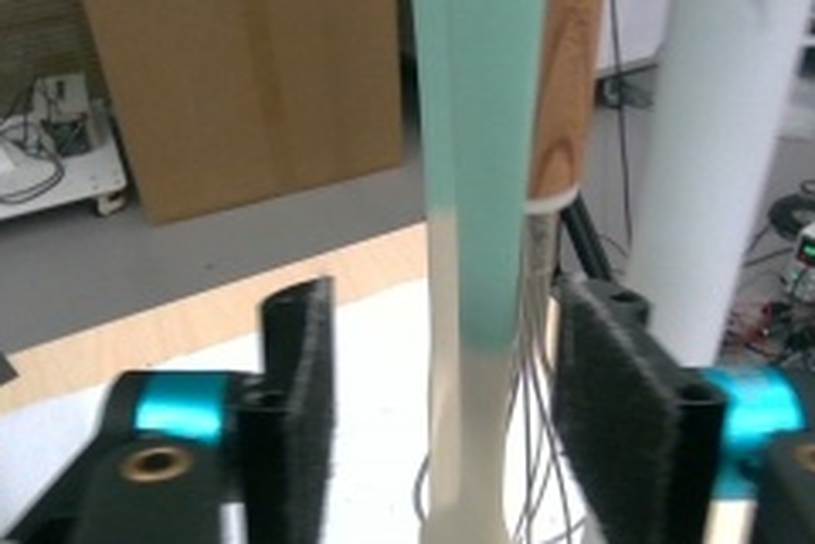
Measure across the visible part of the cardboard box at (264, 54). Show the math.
Physical size ~ 72.2 cm
Edges: (104, 63), (396, 48)
Size in pixels = sqrt((396 - 104)**2 + (63 - 48)**2) = 292 px
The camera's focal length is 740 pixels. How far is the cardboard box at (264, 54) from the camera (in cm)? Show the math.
Depth = focal length * physical size / size in pixels = 740 * 72.2 / 292 = 183.0 cm
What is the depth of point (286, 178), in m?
2.004
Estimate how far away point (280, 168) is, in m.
1.979
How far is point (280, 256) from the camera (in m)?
1.782
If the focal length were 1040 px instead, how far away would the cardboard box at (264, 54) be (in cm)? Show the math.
Depth = focal length * physical size / size in pixels = 1040 * 72.2 / 292 = 257.2 cm
